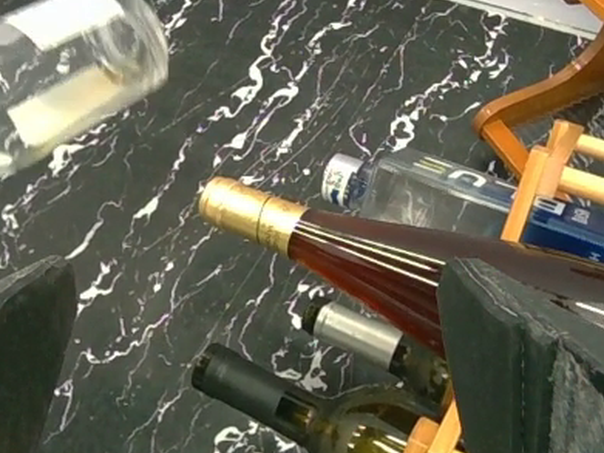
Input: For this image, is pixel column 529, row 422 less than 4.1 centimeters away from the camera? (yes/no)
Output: No
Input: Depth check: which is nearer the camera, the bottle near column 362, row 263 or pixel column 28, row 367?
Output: pixel column 28, row 367
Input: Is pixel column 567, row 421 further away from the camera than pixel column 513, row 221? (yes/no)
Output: No
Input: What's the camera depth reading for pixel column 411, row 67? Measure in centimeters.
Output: 67.4
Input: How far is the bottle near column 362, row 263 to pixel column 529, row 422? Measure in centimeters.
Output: 22.7
